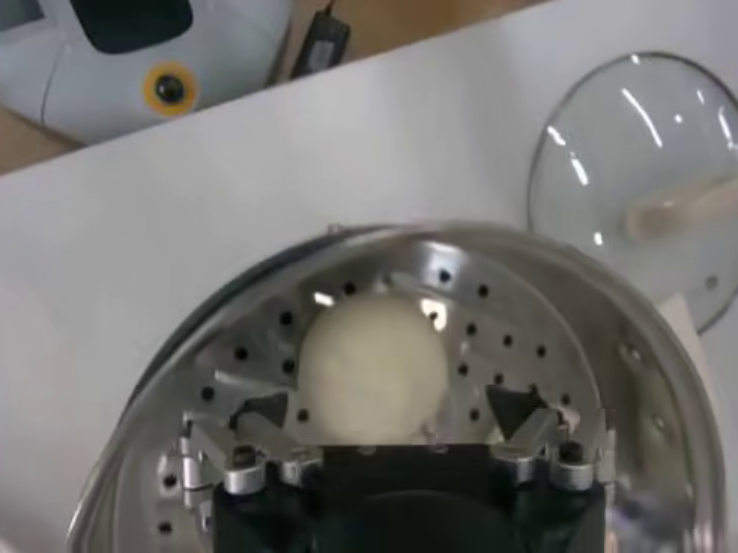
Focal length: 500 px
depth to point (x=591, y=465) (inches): 5.9
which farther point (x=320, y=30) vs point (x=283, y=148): point (x=320, y=30)
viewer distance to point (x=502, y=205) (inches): 17.6
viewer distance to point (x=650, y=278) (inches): 19.5
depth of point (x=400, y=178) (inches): 16.5
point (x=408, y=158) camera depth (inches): 16.6
